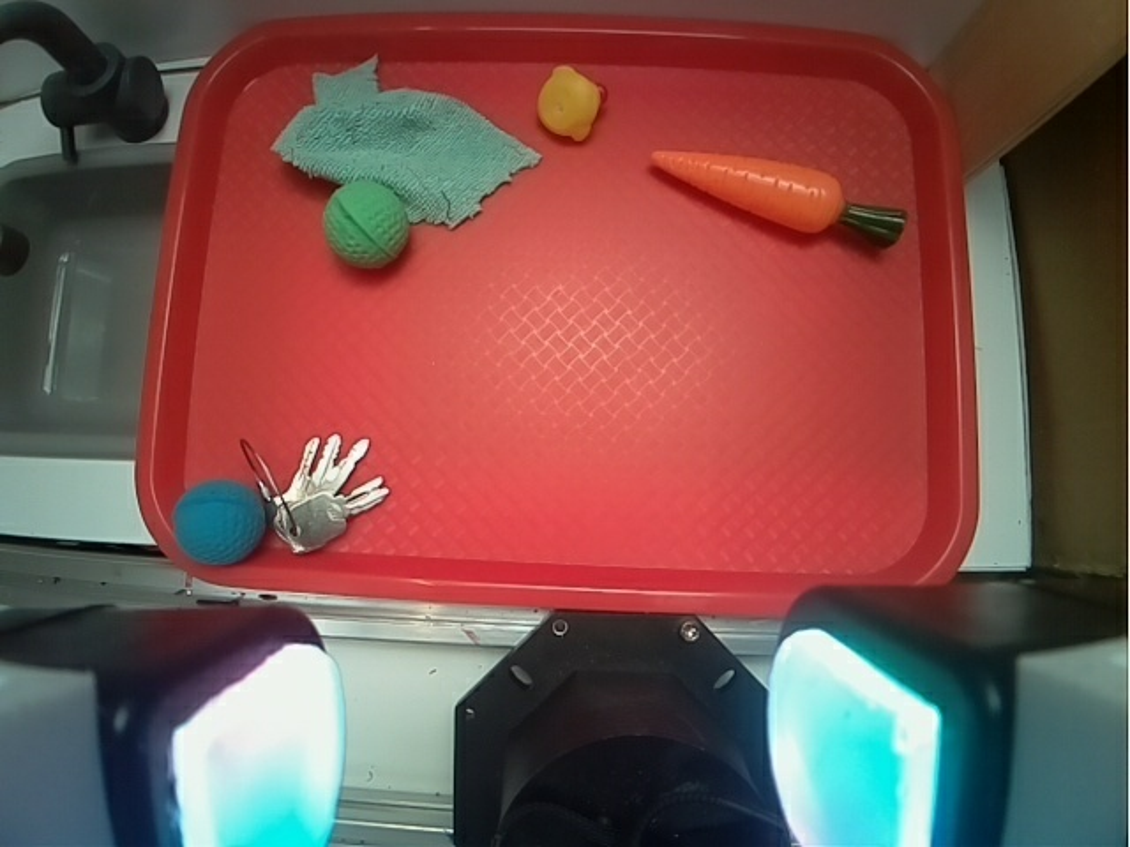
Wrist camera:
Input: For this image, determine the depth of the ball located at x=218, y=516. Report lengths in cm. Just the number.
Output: 25.9
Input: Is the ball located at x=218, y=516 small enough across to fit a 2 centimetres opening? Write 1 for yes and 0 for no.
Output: 0
